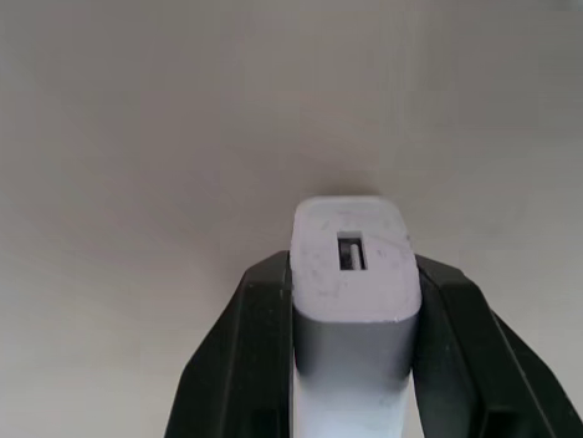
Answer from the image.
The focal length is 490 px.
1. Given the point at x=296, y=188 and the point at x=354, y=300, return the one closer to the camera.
point at x=354, y=300
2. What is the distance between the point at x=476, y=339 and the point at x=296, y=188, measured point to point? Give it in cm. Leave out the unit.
4.8
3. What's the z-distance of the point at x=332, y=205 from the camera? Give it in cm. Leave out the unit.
9.8
